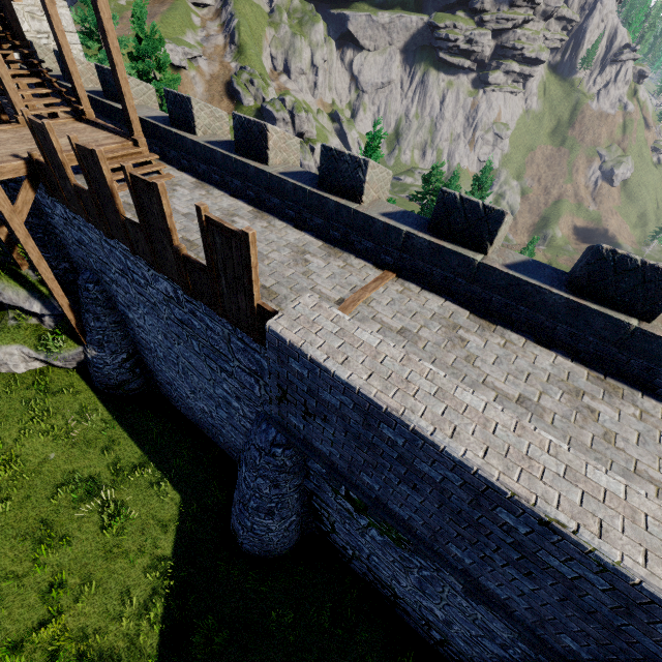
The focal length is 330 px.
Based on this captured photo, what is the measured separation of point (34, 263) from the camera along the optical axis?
31.2 ft

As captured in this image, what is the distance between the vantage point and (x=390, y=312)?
6680mm

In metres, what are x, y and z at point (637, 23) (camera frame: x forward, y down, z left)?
(77.62, -72.17, -71.92)

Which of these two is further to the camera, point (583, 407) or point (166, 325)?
point (166, 325)

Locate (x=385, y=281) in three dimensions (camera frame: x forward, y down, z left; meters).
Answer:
(7.33, -1.09, -1.20)

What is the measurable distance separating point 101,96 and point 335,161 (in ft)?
34.6

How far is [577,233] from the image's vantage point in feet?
242

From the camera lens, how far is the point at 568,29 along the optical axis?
74375 millimetres

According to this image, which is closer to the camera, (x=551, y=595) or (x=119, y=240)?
(x=551, y=595)

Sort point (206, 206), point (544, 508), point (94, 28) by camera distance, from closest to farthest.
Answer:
point (544, 508) → point (206, 206) → point (94, 28)

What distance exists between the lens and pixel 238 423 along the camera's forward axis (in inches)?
378

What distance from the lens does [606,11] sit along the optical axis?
237 ft

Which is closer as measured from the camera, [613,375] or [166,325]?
[613,375]

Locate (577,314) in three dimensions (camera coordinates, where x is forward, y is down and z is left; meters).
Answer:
(5.89, -0.29, -4.39)

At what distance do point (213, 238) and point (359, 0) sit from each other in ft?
298

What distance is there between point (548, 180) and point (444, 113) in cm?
2873

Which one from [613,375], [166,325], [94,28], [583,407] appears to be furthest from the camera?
[94,28]

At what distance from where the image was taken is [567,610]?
3.76 m

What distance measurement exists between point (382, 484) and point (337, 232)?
227 inches

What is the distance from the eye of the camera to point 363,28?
66500 millimetres

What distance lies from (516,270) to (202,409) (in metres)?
10.1

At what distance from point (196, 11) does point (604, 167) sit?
90.2m

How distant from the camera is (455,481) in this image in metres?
3.81
